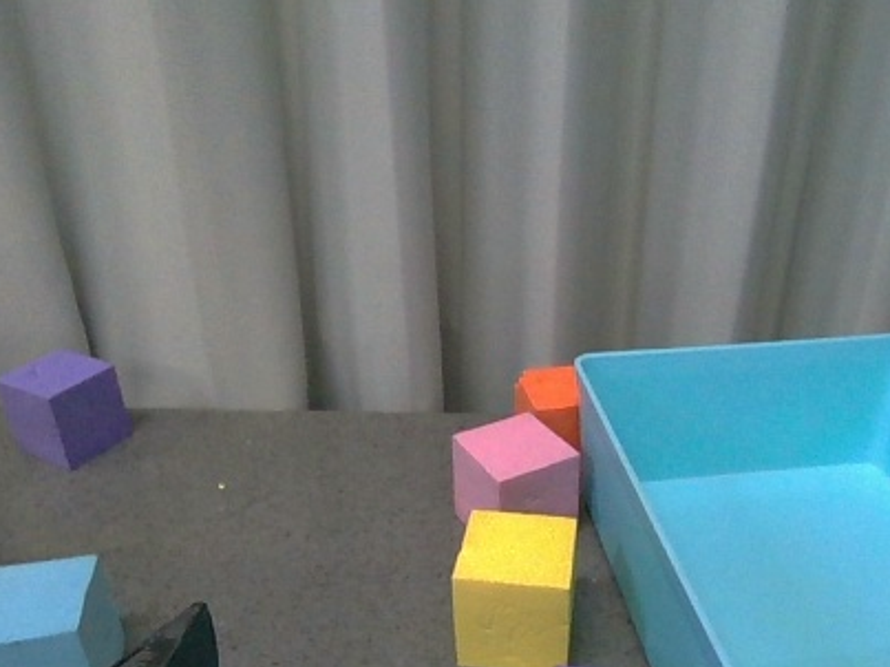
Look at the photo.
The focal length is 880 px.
Query: is the blue block @ 40,628 left of the jaws
A) Yes
B) No
Result: A)
Query: What distance is the blue block @ 40,628 from the camera at?
A) 0.408 m
B) 0.618 m
Result: A)
Query: Is the pink cube @ 513,464 positioned less than 0.9 m from the arm's fingertips?
A) No
B) Yes
Result: B)
Query: How much should the hand move up or down, in its own frame, to line up with the blue block @ 40,628?
A) 0.215 m up
B) 0.215 m down
Result: B)
Query: Let me know the depth of the yellow cube @ 513,579.
A) 0.904 m
B) 0.429 m
Result: B)
